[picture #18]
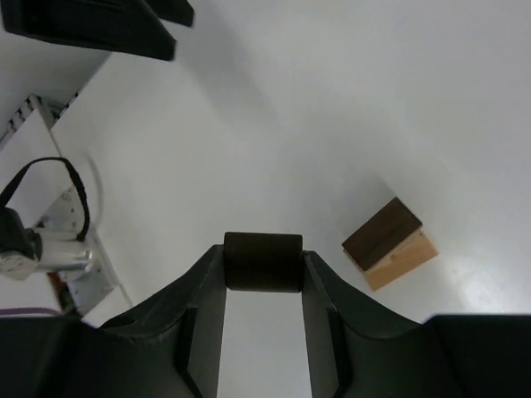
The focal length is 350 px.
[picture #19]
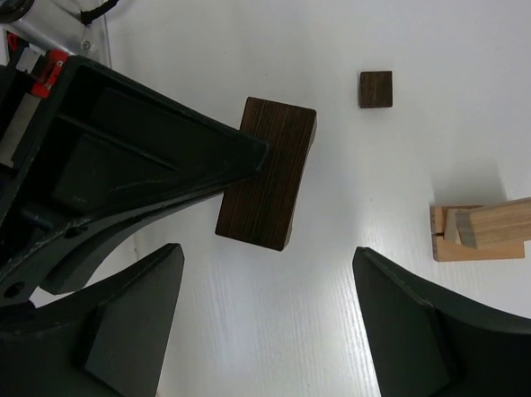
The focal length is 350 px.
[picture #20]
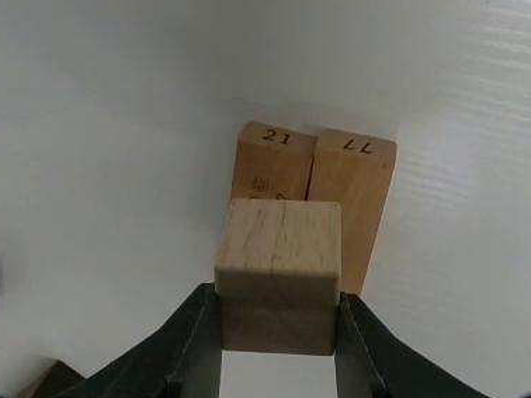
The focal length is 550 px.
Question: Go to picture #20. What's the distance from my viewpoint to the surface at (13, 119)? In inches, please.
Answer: 8

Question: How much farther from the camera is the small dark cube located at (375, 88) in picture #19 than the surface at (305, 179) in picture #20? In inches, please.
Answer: 6

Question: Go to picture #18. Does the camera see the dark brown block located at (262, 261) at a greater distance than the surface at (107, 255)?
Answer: No.

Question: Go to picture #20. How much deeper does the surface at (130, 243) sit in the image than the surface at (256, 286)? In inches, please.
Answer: 4

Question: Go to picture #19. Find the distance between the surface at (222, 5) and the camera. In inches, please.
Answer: 15

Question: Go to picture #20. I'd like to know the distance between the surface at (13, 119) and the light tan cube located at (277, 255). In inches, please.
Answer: 5

